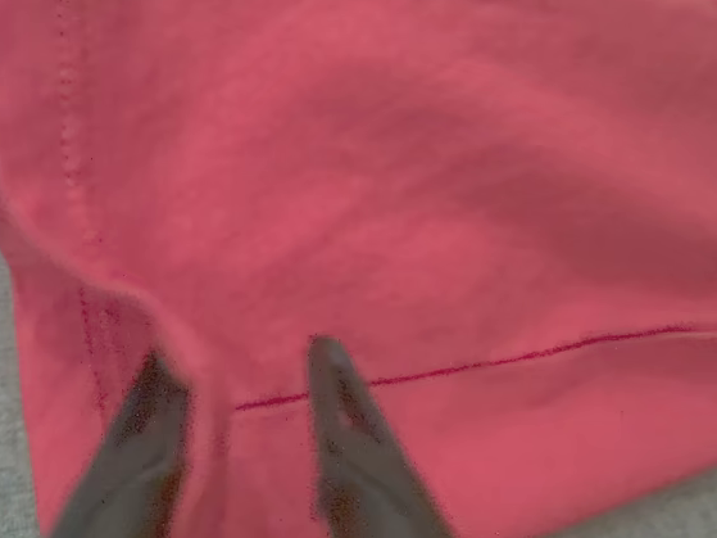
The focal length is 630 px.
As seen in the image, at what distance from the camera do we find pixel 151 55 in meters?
0.10

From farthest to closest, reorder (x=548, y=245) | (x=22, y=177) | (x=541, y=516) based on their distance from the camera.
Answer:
(x=548, y=245) > (x=541, y=516) > (x=22, y=177)

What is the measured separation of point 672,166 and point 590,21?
0.04m

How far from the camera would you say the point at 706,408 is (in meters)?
0.14

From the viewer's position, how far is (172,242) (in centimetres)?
10.5

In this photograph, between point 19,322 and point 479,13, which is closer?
point 19,322

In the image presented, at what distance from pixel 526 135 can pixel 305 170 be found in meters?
0.04

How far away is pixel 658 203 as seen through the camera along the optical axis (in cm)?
14.2

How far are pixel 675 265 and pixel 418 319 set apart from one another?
2.44 inches

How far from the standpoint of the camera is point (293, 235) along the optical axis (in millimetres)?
113

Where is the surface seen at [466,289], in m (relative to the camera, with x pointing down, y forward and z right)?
(0.004, 0.126, 0.020)

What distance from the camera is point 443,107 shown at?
4.85 inches

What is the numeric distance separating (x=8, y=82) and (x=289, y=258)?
0.176ft

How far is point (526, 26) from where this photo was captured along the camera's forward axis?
138 mm

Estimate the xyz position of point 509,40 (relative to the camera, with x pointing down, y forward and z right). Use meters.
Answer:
(-0.046, 0.136, 0.030)

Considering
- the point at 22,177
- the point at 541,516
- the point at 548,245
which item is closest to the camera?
the point at 22,177

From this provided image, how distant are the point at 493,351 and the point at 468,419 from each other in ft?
0.05

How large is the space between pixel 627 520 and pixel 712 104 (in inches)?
3.99

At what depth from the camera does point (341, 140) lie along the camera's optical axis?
117mm

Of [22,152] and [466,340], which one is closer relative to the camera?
[22,152]

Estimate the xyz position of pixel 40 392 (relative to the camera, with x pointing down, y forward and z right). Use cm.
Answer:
(2.0, 9.6, -5.2)

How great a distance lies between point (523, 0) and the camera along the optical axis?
138mm
